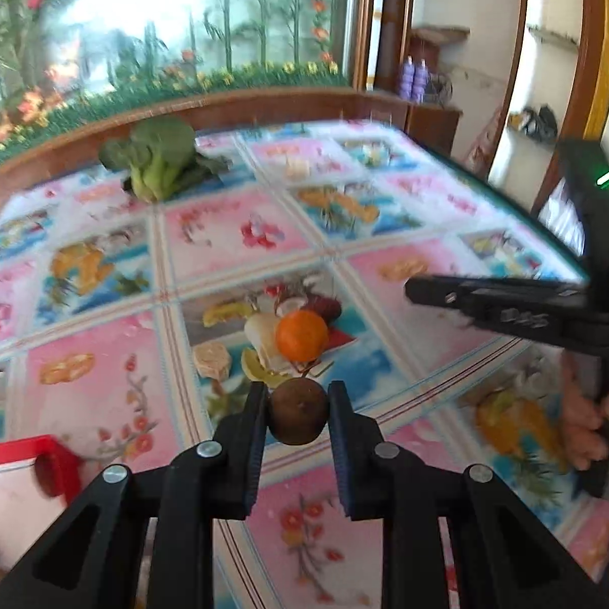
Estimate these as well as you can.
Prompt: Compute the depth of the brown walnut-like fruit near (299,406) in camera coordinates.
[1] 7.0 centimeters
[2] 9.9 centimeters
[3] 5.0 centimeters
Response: 2

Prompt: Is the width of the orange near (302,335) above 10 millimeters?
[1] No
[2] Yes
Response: 2

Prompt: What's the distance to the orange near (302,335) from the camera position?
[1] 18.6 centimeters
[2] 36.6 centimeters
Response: 1

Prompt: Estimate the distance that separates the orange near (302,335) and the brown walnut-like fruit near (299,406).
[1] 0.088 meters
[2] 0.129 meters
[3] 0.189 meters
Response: 1

